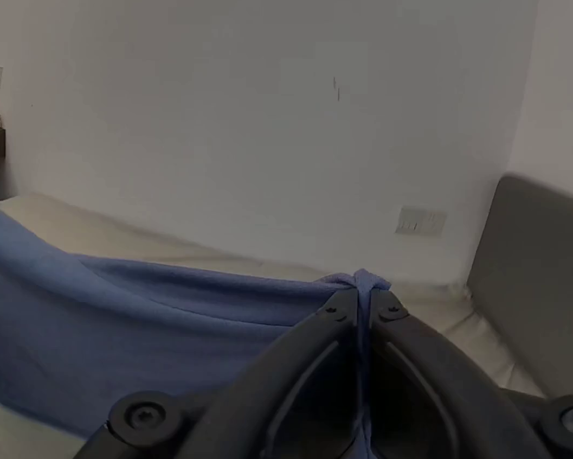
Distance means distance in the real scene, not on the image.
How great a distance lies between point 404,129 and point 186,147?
0.753 m

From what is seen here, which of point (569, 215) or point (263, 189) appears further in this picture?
point (263, 189)

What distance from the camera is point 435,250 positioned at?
3.479 feet

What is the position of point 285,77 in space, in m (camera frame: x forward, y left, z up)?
(0.904, 0.019, 0.478)

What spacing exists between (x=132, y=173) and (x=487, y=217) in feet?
4.401

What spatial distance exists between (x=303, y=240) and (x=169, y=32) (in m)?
0.878

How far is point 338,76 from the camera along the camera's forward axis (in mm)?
880

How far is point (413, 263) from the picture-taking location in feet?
3.580

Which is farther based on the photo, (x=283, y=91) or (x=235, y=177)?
(x=235, y=177)

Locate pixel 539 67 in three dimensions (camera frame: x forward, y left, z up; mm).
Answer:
(691, -855, 534)

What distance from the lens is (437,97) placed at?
33.69 inches

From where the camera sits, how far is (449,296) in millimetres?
1028

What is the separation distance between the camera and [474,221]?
0.996 metres

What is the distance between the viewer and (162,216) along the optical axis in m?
1.149

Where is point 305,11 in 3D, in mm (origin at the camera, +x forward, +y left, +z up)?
(814, -26, 684)

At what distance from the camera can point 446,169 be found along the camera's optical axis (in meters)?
0.941

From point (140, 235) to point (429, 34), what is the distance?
49.72 inches

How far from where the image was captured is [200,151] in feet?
3.391

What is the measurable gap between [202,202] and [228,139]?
247mm

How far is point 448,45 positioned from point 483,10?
0.212 metres
